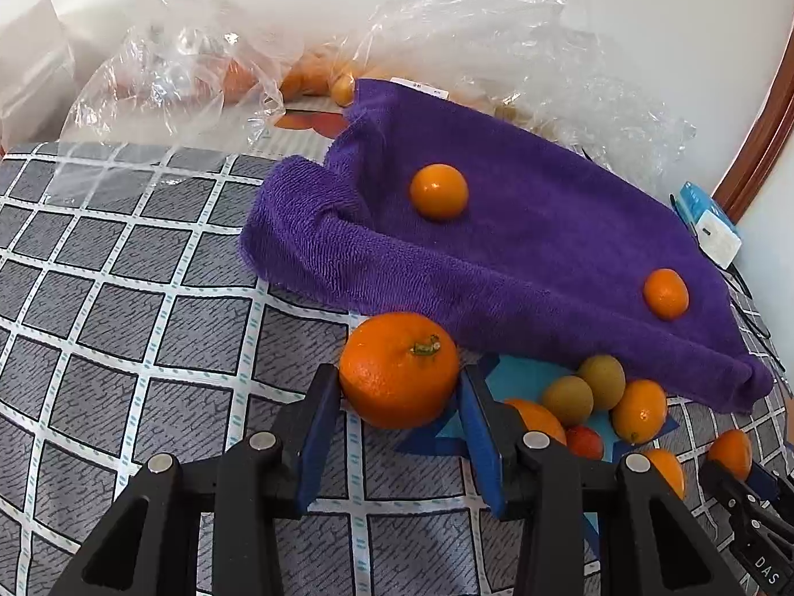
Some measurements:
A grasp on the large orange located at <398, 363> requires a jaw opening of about 38 mm.
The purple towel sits 219 mm from the camera.
